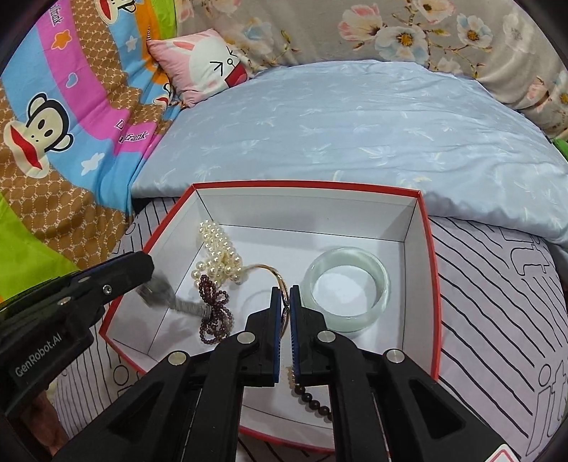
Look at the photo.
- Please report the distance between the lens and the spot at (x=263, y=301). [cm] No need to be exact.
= 19
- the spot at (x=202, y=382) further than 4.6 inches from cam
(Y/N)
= N.
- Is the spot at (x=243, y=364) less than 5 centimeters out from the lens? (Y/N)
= N.
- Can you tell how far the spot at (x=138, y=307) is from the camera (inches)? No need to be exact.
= 6
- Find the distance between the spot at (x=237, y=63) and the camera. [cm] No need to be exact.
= 73
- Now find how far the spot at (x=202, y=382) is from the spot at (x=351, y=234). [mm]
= 189
